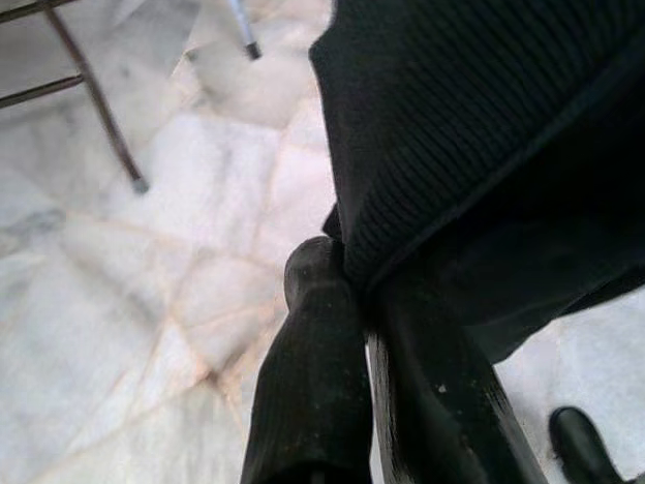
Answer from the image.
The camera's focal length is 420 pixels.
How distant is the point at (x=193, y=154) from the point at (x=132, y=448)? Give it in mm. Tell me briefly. Around 547 millimeters, point to point.
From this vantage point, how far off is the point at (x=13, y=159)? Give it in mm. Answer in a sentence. It's 897 millimeters away.
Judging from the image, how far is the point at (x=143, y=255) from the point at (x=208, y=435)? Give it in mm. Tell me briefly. Straight line: 347 millimeters.
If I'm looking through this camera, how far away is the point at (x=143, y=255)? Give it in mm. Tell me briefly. Around 803 millimeters.
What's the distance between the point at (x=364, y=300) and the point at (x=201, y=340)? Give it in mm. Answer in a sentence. My estimate is 720 millimeters.
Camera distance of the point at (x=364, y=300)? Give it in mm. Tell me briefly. Depth: 74 millimeters.
